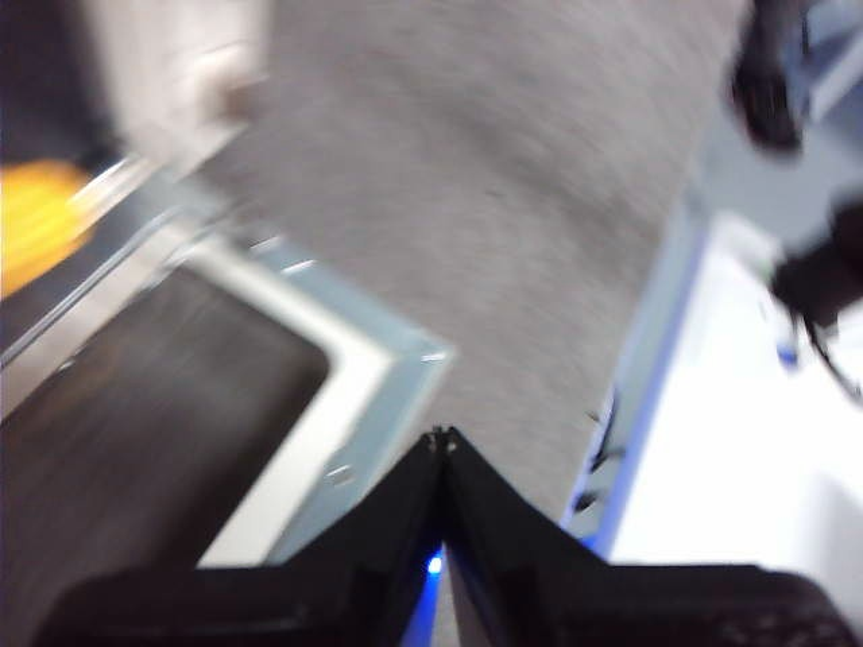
wrist view, fingers at the corn located at (x=33, y=223), up or down?
Up

How far into the scene is the corn located at (x=33, y=223), counting from the camera in mm?
196 millimeters

Looking at this frame, should the TCP go left to align with the corn located at (x=33, y=223)? True or false?
True

